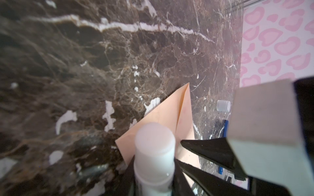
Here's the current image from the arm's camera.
**Please compare the white glue stick located at x=154, y=149 and pixel x=203, y=14 and say which is nearer to the camera. Answer in a sentence.**
Of the white glue stick located at x=154, y=149 and pixel x=203, y=14, the shallower in depth is the white glue stick located at x=154, y=149.

**Tell me the distance from the camera to pixel x=232, y=18. Roughly is fine. Tell me briefly.**
The depth of pixel x=232, y=18 is 35 centimeters.

**Find the distance between pixel x=228, y=33 and the camera. Roughly is fine. Tell me briefly.**
The camera's distance to pixel x=228, y=33 comes out to 32 centimeters.

**Checking: how far is pixel x=228, y=33 from the white glue stick located at x=154, y=149? Roughly is fine. Answer in a sentence.**
Taking depth into account, pixel x=228, y=33 and the white glue stick located at x=154, y=149 are 40 centimeters apart.

**Determine whether pixel x=213, y=100 or pixel x=127, y=114 is closer to the camera. Answer in a sentence.**
In this photo, of pixel x=213, y=100 and pixel x=127, y=114, the one closer to the camera is pixel x=127, y=114.

